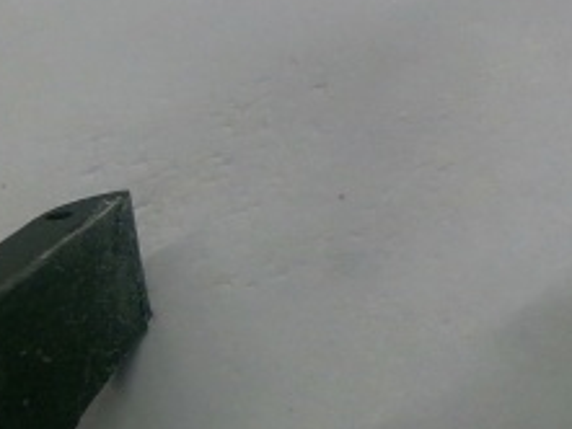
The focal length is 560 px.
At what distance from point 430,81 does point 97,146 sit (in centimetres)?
6.7

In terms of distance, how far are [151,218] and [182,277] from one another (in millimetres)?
13

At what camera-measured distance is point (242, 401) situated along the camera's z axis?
0.307 feet

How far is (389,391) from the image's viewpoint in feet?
0.295

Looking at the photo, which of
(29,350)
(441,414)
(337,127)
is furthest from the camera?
(337,127)

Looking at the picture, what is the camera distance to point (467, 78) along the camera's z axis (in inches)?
4.38

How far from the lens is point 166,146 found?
4.53 inches

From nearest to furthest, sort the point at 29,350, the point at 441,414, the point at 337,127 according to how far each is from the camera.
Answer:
the point at 29,350 → the point at 441,414 → the point at 337,127

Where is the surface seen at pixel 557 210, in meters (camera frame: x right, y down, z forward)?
(0.050, -0.001, 0.097)

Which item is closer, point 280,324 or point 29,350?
point 29,350

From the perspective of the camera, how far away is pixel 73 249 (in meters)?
0.075

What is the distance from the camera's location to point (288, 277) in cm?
10.1

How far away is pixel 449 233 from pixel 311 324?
0.029 meters

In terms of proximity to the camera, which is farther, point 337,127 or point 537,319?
point 337,127

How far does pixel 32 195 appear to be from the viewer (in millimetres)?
115

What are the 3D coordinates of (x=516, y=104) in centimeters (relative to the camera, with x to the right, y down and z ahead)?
(4.6, -2.2, 10.7)

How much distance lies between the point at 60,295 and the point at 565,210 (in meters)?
0.082

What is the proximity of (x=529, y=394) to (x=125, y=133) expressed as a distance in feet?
0.293

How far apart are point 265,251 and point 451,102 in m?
0.047

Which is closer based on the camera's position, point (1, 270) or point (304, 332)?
point (1, 270)

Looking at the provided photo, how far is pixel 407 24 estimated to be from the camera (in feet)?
0.389

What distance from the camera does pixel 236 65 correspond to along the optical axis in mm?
120

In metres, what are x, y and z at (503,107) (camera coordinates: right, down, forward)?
(0.044, -0.022, 0.108)
